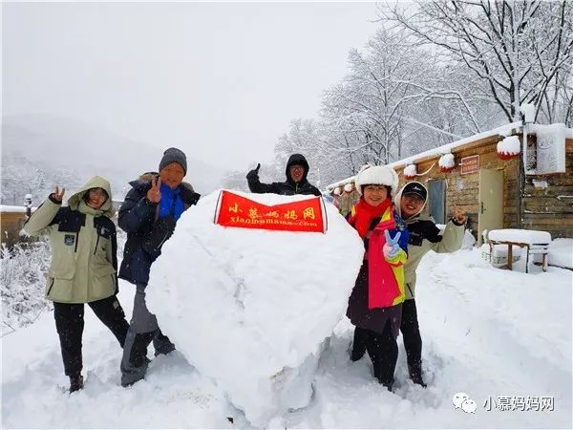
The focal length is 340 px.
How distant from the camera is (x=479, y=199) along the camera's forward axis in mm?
8680

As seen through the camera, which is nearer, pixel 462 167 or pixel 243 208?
pixel 243 208

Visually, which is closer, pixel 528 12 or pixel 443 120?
pixel 528 12

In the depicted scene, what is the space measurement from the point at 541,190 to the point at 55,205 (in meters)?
9.40

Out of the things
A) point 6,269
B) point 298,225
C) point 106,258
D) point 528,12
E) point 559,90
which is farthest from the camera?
point 559,90

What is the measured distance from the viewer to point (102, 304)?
119 inches

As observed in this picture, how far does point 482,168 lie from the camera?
29.1 ft

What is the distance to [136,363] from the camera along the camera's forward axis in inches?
112

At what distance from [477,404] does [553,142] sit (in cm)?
728

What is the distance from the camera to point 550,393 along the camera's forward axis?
311 centimetres

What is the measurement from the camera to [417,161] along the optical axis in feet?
38.9

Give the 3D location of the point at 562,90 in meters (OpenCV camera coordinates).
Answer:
(14.41, -6.52, 17.88)

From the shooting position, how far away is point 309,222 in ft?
8.20

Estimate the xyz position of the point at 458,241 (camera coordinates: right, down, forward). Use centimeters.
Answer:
(146, 22, 289)

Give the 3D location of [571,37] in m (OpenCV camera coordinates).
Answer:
(9.57, -5.95, 11.48)

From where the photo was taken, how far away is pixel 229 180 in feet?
166

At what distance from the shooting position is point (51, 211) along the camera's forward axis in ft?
9.09

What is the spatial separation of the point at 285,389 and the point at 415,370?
1351 mm

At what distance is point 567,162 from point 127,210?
9.47m

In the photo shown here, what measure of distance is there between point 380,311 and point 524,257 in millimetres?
5223

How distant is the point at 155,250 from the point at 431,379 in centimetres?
265

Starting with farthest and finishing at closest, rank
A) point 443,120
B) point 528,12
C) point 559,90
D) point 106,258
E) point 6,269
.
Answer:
1. point 443,120
2. point 559,90
3. point 528,12
4. point 6,269
5. point 106,258

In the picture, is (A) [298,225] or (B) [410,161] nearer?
(A) [298,225]
